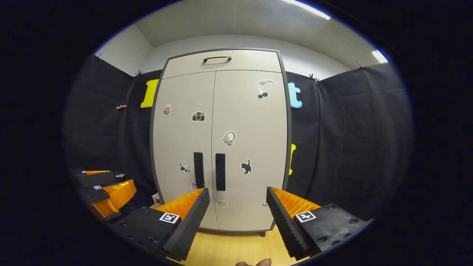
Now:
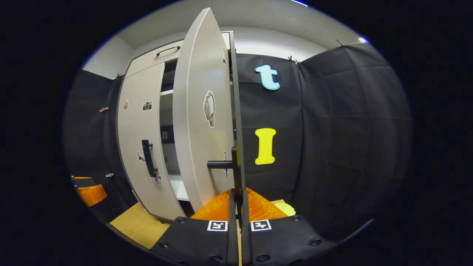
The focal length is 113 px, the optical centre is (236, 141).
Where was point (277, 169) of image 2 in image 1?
[292, 180]
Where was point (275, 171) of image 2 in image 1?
[291, 182]
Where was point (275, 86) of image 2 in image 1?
[298, 104]
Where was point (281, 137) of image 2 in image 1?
[299, 152]
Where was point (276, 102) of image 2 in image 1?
[297, 119]
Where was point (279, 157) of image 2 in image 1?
[296, 170]
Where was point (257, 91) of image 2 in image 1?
hidden
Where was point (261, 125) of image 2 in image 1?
hidden
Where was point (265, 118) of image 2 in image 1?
hidden
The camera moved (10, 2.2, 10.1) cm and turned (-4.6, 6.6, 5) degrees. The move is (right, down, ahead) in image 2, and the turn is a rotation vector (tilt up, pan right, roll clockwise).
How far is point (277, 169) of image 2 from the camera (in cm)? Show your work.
In image 1: (292, 180)
Lens distortion: too large to triangulate
Estimated depth ≈ 78.3 cm
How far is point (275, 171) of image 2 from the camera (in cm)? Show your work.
In image 1: (291, 182)
Lens distortion: too large to triangulate
Estimated depth ≈ 78.5 cm
